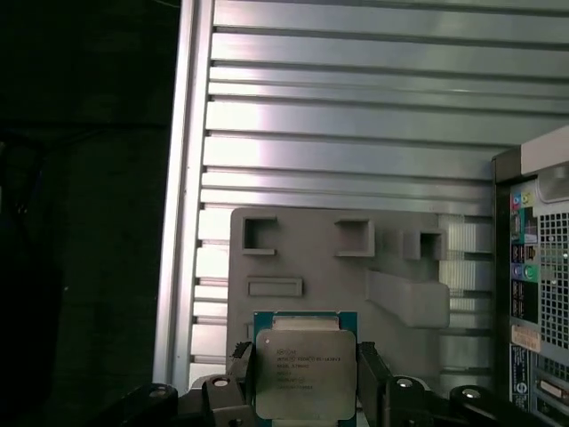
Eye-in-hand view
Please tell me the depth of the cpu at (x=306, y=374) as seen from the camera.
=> about 14.9 centimeters
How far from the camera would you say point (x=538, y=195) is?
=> about 31.9 centimeters
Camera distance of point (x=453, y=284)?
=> about 36.9 centimeters
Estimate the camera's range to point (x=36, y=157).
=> about 111.5 centimeters
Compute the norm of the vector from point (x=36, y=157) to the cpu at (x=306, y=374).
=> about 128.1 centimeters
